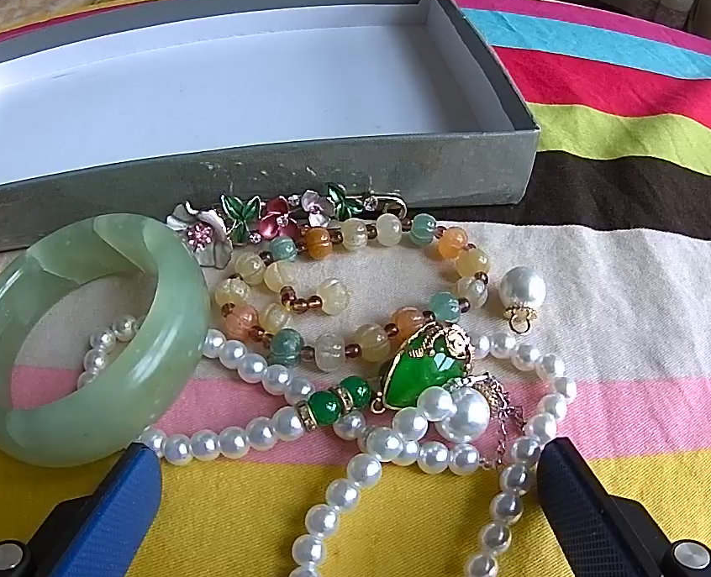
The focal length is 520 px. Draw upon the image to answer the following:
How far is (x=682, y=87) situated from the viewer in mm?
254

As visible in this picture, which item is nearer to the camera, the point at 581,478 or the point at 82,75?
the point at 581,478

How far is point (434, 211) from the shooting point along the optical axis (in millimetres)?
174

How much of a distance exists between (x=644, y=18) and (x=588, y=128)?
455 mm

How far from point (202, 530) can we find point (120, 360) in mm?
44

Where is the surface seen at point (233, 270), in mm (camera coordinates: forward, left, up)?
(156, 38, 6)

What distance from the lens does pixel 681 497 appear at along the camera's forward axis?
0.355 feet

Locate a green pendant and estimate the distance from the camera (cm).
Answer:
(420, 377), 12.1 cm

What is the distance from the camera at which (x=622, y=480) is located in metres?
0.113

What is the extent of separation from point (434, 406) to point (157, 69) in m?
0.233

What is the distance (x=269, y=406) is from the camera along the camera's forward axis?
12.8 centimetres

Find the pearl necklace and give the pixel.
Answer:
(399, 566)

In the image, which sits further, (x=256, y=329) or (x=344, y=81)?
(x=344, y=81)

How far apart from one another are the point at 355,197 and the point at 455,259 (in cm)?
3.7

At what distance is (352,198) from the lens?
6.41 inches

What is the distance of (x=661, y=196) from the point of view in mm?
182

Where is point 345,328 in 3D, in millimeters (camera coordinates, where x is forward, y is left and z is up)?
(144, 3, -11)

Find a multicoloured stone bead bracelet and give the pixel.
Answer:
[340, 297]

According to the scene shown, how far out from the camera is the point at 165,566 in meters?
0.101

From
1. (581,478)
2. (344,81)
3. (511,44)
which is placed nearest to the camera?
(581,478)

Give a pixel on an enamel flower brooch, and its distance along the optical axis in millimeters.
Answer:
(281, 217), 157 millimeters
